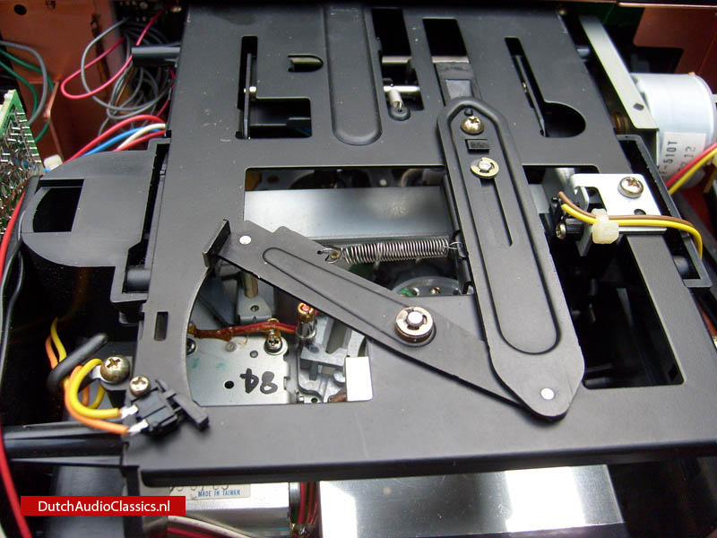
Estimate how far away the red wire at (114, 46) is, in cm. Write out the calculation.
Endpoints: (59, 84), (165, 9)
Real size ≈ 4.3 cm
Apparent size = √((165 − 59)² + (84 − 9)²) = 130 px
Focal length ≈ 730 px
Distance from the camera = focal length × real size ÷ apparent size = 730 × 4.3 ÷ 130 = 24.1 cm
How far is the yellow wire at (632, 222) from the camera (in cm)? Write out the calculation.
Endpoints: (564, 213), (702, 238)
Real size ≈ 3.3 cm
Apparent size = √((702 − 564)² + (238 − 213)²) = 140 px
Distance from the camera = focal length × real size ÷ apparent size = 730 × 3.3 ÷ 140 = 17.2 cm
